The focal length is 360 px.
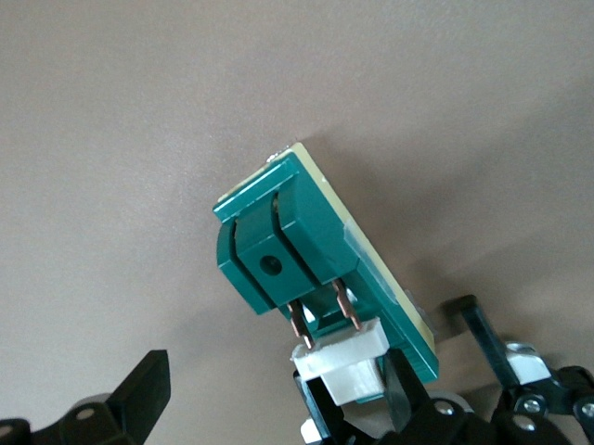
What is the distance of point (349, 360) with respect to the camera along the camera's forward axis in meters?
0.142

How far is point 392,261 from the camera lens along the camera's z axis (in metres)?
0.171

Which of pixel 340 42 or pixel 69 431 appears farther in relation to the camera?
pixel 340 42

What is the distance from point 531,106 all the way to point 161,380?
17.8 centimetres

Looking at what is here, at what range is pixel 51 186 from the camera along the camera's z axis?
0.198 m

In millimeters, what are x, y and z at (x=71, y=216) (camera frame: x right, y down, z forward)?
(-129, -4, 203)

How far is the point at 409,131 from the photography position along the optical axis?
5.80 inches

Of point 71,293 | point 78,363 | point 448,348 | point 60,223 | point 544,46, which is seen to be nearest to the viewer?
point 544,46

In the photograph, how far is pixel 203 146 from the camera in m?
0.169

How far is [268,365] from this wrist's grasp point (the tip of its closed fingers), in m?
0.058

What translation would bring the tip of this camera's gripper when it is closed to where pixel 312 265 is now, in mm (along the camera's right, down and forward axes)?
(15, -45, -34)

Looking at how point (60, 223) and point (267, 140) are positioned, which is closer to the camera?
point (267, 140)

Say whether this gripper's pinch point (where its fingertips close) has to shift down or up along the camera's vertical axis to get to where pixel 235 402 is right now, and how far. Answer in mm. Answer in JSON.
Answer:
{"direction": "down", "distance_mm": 58}

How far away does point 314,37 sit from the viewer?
14.1cm

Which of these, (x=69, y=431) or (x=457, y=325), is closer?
(x=69, y=431)

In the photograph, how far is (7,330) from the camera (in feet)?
0.840

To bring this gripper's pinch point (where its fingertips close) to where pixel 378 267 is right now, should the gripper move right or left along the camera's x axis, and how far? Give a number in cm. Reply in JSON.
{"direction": "right", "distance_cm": 4.6}

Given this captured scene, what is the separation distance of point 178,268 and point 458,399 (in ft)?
0.546

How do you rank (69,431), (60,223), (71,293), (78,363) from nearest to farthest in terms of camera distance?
(69,431) → (60,223) → (71,293) → (78,363)

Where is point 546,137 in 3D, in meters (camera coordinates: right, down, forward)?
(0.096, -0.033, 0.138)

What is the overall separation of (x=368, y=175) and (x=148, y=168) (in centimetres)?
10.9

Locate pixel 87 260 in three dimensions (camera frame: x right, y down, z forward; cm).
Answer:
(-12.6, 2.2, 21.3)

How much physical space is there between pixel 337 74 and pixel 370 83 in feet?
0.046

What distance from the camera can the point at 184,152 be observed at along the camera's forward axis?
173mm

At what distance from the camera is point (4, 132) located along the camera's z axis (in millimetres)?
190

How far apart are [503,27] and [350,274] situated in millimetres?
106

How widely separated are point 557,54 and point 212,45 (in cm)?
13.2
